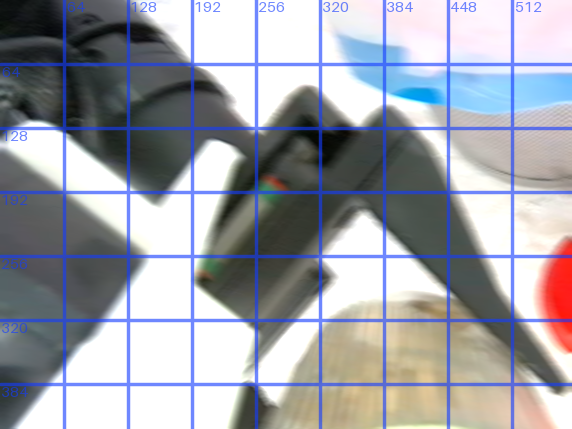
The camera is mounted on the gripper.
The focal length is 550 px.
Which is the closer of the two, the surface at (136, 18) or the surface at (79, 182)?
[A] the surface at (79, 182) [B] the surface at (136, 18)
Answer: [A] the surface at (79, 182)
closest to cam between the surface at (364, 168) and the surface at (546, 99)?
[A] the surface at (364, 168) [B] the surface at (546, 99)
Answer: [A] the surface at (364, 168)
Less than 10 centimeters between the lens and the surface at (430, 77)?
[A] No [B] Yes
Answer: [A] No
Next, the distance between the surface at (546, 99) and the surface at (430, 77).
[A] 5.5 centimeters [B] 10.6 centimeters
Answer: [A] 5.5 centimeters
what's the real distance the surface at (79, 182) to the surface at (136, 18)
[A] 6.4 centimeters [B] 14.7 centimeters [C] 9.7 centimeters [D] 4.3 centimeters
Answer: [C] 9.7 centimeters
